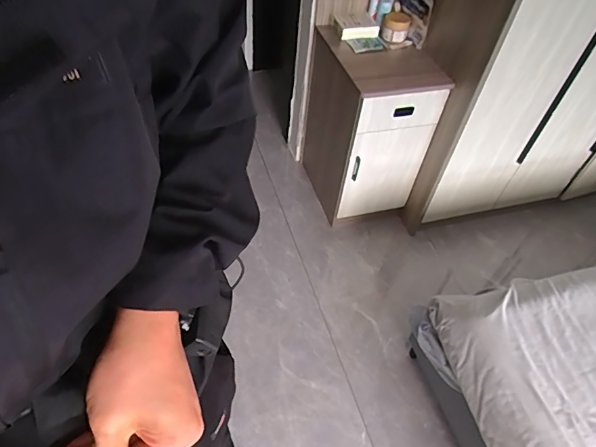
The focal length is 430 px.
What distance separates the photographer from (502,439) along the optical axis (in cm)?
101.1

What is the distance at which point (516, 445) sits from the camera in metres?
0.982

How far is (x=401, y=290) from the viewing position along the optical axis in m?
1.719

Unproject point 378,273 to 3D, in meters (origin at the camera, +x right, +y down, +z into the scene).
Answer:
(0.326, 0.202, 1.750)

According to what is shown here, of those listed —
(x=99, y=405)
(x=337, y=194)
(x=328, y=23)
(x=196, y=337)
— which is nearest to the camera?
(x=99, y=405)

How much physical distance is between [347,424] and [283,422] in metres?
0.204

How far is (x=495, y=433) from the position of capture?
3.371 feet

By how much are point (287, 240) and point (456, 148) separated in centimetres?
75.7

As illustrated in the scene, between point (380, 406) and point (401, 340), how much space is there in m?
0.254

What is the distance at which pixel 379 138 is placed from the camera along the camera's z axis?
1.523 meters

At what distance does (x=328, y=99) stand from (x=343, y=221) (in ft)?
1.765

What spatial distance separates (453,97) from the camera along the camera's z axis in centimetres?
146.3

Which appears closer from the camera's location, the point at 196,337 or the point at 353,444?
the point at 196,337

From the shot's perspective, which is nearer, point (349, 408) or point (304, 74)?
point (349, 408)

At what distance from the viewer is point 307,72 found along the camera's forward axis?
5.816 ft

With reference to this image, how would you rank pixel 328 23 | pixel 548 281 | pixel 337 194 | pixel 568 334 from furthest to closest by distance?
pixel 337 194 → pixel 328 23 → pixel 548 281 → pixel 568 334

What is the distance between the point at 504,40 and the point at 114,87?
1.277 metres

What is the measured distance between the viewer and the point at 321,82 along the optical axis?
5.442ft

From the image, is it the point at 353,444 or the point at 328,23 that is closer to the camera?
the point at 353,444

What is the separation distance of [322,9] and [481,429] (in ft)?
4.669

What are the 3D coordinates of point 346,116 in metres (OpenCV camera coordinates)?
(0.169, -0.375, 1.507)

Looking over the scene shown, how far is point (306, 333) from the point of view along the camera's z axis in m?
1.551

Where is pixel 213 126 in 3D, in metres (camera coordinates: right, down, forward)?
(-0.075, -0.086, 0.383)
